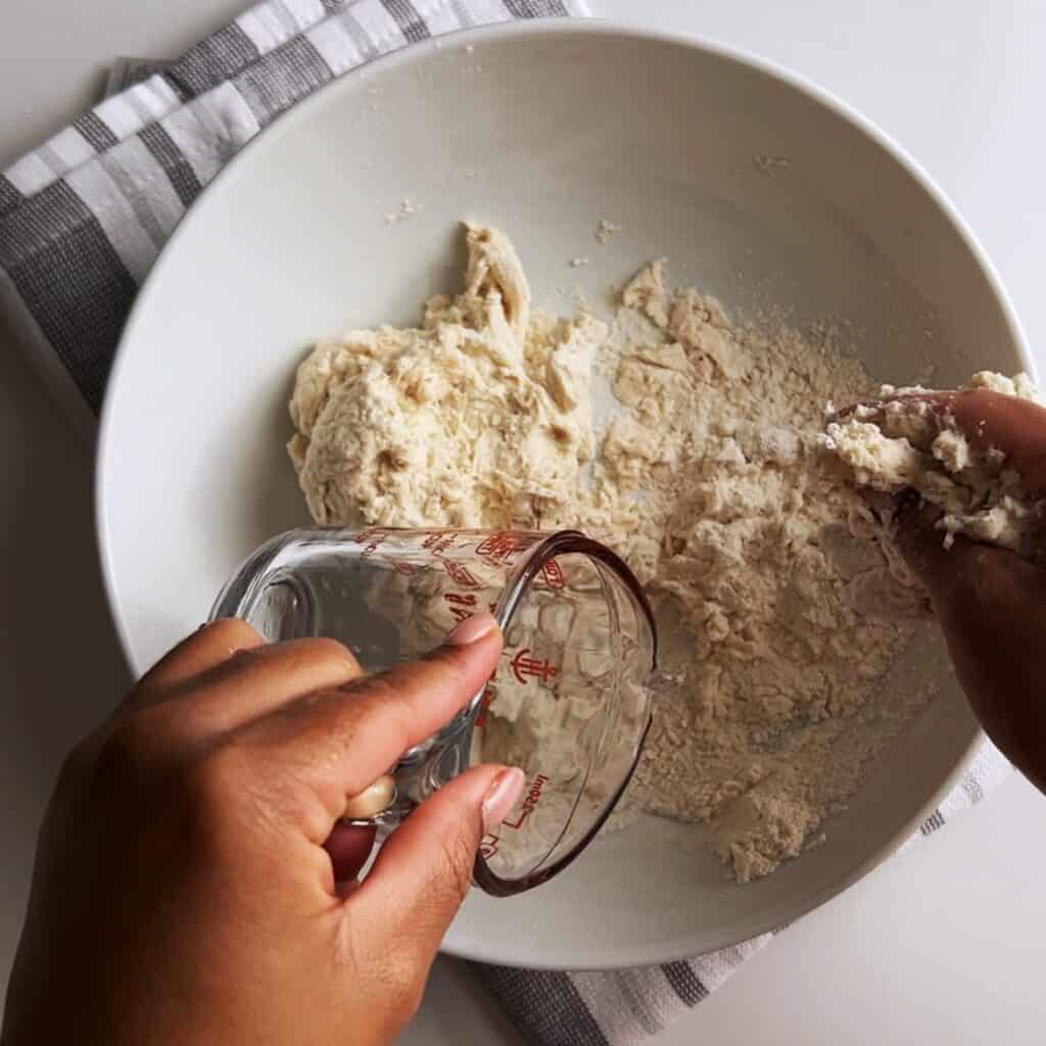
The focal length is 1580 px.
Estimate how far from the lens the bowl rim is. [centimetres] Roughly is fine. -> Approximately 46cm
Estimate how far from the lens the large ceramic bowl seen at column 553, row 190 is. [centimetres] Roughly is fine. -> Approximately 50cm
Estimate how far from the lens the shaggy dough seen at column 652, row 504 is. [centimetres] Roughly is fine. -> Approximately 48cm
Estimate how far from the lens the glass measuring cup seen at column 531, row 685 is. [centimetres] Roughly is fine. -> Approximately 41cm
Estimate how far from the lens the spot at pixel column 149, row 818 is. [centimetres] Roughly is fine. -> Approximately 33cm
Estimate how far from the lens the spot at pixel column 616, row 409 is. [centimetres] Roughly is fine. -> Approximately 49cm
